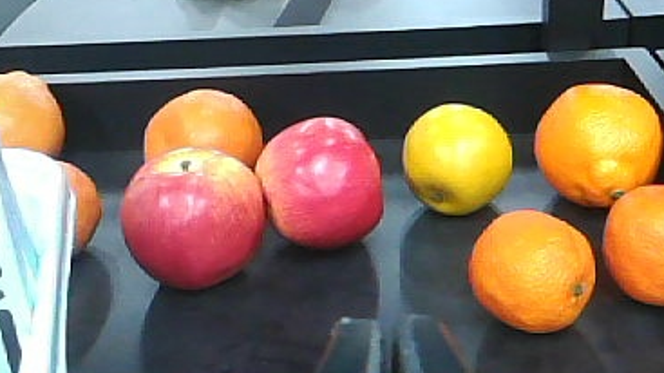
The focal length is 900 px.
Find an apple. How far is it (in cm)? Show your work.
Position in the image: (194, 200)
Opposite edges: (122, 219), (265, 219)
Apparent size = 265 - 122 = 143 px
True size ≈ 9.3 cm
Depth = focal length · true size / apparent size = 900 · 9.3 / 143 = 58.5 cm
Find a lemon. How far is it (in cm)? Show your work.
Position in the image: (455, 153)
Opposite edges: (417, 196), (495, 118)
Apparent size = √((495 - 417)² + (196 - 118)²) = 110 px
True size ≈ 8.3 cm
Depth = focal length · true size / apparent size = 900 · 8.3 / 110 = 67.9 cm
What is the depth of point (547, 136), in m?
0.68
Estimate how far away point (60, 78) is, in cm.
79.9
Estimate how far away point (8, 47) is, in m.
0.88
